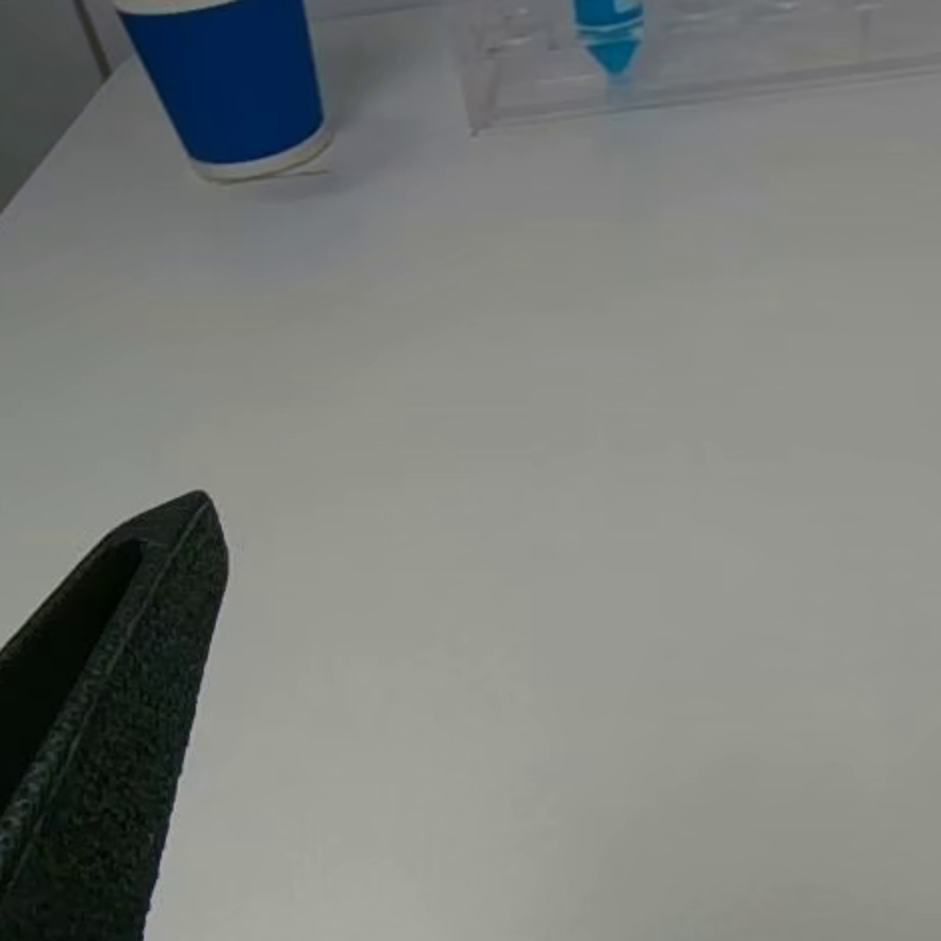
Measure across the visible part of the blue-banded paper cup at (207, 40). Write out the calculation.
True size ≈ 6.4 cm
Edge pixels: (138, 54), (306, 20)
Apparent size = sqrt((306 - 138)^2 + (54 - 20)^2) = 171 px
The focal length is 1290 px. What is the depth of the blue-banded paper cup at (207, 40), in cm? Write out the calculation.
Depth = focal length * true size / apparent size = 1290 * 6.4 / 171 = 48.3 cm
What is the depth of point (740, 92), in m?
0.515
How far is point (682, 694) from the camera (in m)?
0.285
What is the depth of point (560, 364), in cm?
38.8
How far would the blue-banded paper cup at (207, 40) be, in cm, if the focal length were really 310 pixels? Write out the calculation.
Depth = focal length * true size / apparent size = 310 * 6.4 / 171 = 11.6 cm
